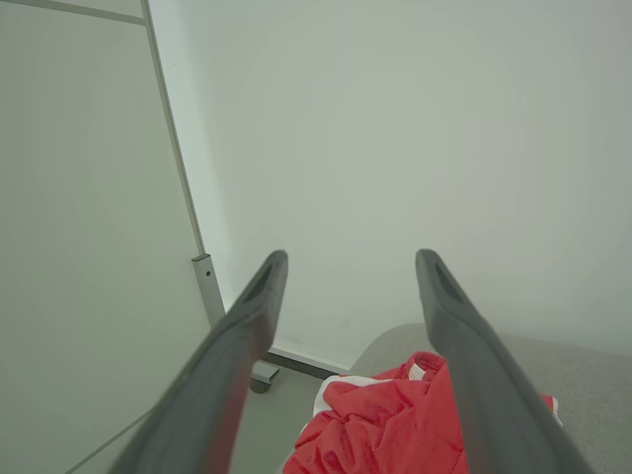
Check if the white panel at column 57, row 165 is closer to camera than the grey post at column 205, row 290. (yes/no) yes
